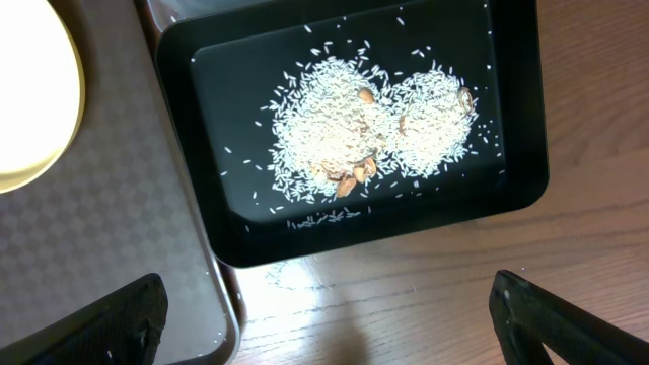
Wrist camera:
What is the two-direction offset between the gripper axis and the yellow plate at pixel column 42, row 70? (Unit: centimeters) left: 22.4, then up: 4.3
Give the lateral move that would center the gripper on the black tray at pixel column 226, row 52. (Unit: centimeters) left: 7.8
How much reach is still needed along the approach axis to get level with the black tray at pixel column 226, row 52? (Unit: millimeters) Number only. 212
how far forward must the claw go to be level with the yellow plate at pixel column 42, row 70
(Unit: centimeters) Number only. 19.9
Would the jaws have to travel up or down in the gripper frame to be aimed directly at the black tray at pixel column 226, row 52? up
